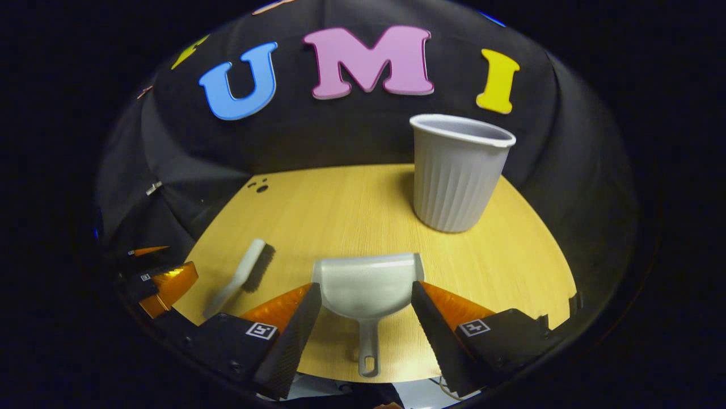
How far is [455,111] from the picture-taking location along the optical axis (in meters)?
0.380

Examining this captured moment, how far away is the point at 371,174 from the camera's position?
25.00 inches

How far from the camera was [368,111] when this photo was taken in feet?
1.335

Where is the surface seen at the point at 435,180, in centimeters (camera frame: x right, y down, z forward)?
(12.6, -5.6, 30.1)

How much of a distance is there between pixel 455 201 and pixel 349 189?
13.43 inches

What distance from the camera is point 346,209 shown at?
490 millimetres

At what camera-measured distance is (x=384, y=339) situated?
22.4 cm

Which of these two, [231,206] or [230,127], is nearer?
[230,127]

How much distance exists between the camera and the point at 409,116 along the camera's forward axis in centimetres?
41.4

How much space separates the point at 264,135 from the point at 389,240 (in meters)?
0.487

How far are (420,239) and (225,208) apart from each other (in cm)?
67.1

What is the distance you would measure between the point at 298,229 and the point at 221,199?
0.481m

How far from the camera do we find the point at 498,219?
15.90 inches

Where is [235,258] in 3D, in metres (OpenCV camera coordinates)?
(-0.333, 0.144, 0.366)

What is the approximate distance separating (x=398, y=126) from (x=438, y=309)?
487mm

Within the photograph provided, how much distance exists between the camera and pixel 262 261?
363mm

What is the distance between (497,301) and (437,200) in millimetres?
266

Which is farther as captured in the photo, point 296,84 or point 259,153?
point 259,153

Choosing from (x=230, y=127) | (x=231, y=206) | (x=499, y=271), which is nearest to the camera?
(x=499, y=271)

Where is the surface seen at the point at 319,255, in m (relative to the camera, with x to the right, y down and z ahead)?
(-0.098, 0.114, 0.375)

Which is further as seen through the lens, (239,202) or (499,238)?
(239,202)

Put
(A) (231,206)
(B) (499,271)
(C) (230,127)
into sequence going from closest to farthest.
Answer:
1. (B) (499,271)
2. (C) (230,127)
3. (A) (231,206)

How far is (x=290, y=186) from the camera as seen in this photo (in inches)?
24.03
